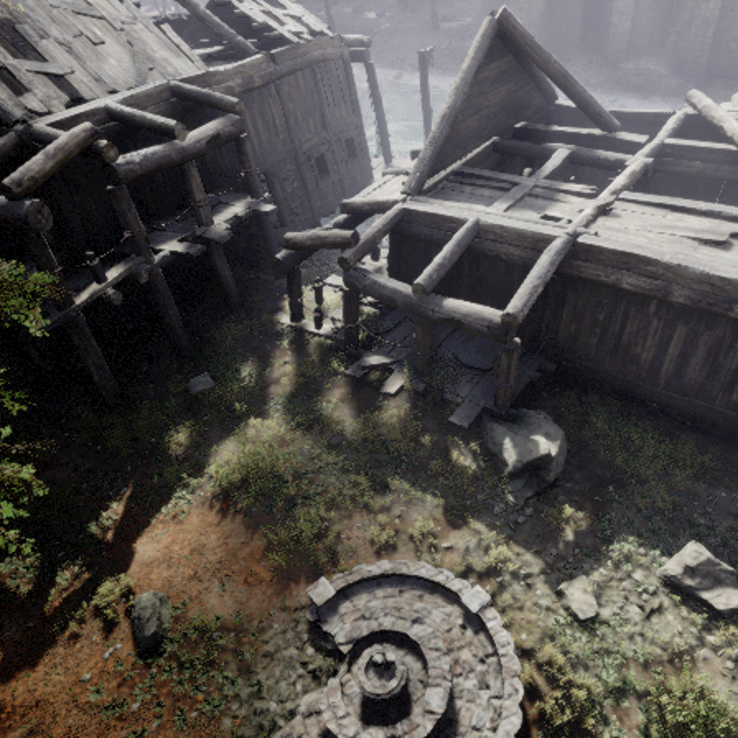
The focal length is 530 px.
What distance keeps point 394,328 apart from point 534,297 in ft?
16.9

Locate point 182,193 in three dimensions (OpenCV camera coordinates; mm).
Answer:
(-5781, -5381, 17494)

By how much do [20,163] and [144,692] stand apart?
1297cm

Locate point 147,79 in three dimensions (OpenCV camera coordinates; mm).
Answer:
(-6599, -8595, 17224)

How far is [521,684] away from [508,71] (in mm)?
16016

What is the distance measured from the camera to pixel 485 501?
1062 cm

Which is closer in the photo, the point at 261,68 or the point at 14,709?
the point at 14,709

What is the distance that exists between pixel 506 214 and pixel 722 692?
400 inches

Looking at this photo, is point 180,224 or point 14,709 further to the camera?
point 180,224

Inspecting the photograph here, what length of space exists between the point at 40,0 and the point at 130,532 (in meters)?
15.7

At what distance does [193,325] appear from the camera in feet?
54.8

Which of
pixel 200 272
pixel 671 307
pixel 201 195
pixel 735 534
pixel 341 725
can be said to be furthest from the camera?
pixel 200 272

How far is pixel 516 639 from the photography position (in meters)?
8.39

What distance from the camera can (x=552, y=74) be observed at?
593 inches

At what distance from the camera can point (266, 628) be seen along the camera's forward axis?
30.1 ft

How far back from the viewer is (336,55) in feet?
75.0

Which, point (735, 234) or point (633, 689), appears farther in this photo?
point (735, 234)

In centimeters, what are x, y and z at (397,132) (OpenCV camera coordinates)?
(199, -1501, 3535)

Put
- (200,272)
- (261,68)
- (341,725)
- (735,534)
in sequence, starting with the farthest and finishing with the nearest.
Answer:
(261,68), (200,272), (735,534), (341,725)

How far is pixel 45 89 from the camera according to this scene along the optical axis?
15098 mm

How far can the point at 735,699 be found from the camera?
7259mm

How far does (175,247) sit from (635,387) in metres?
12.2

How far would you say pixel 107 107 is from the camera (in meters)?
15.2
